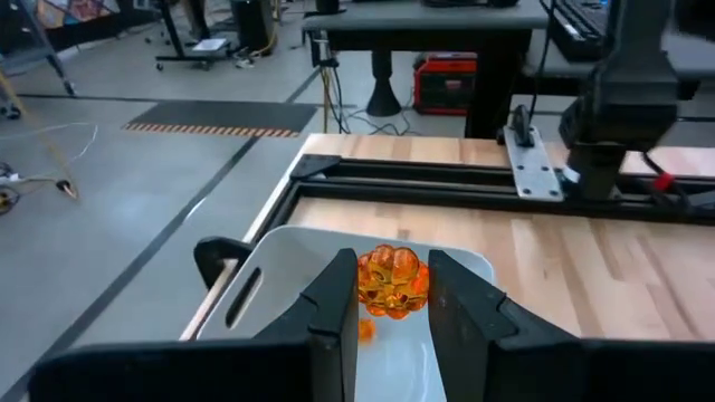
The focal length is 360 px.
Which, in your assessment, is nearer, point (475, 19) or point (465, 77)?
point (475, 19)

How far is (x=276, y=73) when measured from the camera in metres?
3.46

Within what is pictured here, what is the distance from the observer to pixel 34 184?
2212mm

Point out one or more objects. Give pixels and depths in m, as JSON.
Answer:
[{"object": "grey bin", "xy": [402, 360], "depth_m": 0.303}, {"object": "orange pumpkin trinket", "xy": [391, 279], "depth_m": 0.108}]

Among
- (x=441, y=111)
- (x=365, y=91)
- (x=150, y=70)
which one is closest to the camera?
(x=441, y=111)

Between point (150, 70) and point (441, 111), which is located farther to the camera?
point (150, 70)

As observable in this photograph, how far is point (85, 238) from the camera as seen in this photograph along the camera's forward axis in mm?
1782

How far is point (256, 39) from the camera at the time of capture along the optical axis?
384.6 centimetres

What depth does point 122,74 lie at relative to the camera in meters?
3.77

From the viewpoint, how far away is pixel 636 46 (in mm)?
332

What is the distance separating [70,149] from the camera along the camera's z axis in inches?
100.56

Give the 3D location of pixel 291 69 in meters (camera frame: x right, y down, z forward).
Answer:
(-0.672, -1.298, 3.482)

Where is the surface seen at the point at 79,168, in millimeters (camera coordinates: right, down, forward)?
(-1829, -237, 2333)

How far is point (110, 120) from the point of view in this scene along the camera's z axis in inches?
113.87

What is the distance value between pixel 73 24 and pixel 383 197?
18.699 ft

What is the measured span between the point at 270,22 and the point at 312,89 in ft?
4.49

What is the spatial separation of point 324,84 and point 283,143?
1539mm

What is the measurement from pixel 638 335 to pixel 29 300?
2.03 metres
